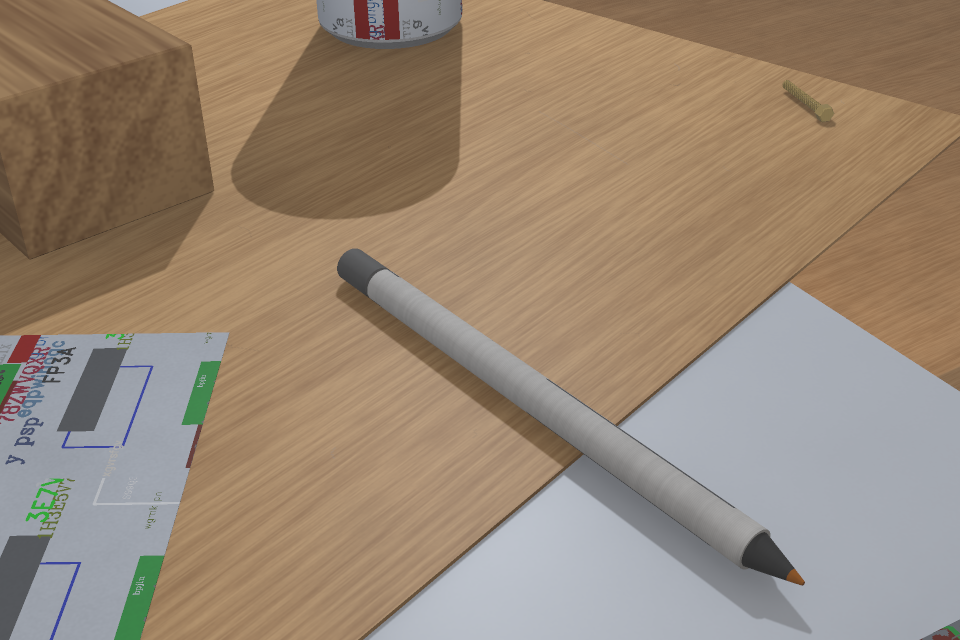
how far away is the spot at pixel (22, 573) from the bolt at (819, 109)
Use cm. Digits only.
26.6
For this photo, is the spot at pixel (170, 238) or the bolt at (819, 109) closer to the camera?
spot at pixel (170, 238)
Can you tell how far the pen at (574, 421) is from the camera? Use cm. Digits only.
23.8
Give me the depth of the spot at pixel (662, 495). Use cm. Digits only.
22.2
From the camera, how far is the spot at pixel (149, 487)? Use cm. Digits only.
23.4
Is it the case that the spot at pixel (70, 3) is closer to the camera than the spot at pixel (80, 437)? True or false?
False
